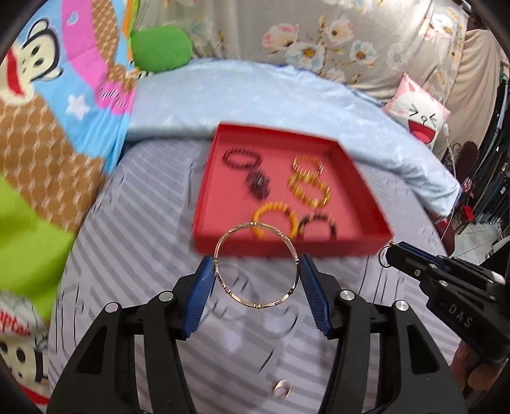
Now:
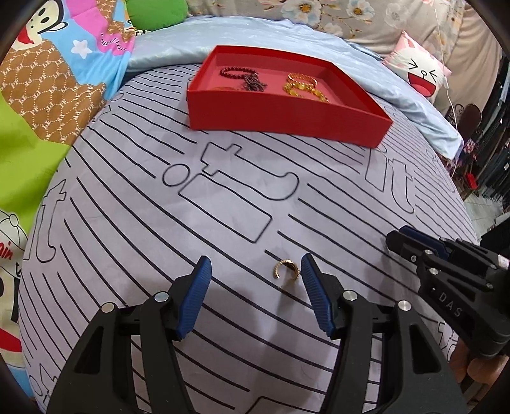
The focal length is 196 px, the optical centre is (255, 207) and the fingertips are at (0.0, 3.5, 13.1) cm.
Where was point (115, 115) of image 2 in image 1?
[118, 210]
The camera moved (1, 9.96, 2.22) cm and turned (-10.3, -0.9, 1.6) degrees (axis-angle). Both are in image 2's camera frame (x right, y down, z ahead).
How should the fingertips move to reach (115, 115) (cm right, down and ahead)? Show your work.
Match in image 1: (118, 210)
Lens distortion: too large to triangulate
Estimated depth ≈ 20.3 cm
Right of the camera ≈ -19.7 cm
Down from the camera ≈ -12.9 cm
Offset = (right, down, depth) - fingertips = (-19.7, -12.9, 20.3) - (0.0, 3.5, 13.1) = (-19.7, -16.4, 7.2) cm
Between the fingers? no
